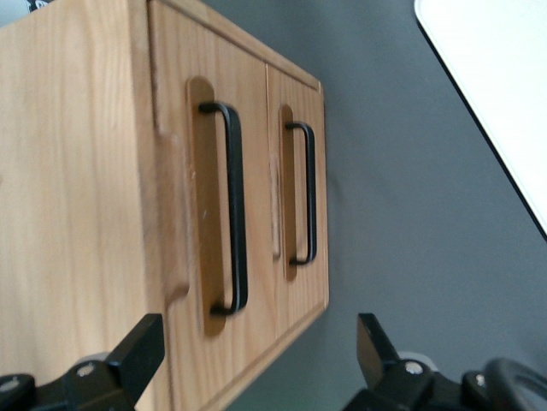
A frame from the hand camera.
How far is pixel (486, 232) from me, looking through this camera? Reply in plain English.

The depth is 39.9 cm.

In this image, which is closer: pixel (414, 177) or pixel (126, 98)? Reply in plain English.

Pixel (126, 98).

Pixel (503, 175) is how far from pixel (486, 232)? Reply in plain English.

About 7.0 cm, straight-line.

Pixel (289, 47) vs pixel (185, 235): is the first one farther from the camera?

Yes

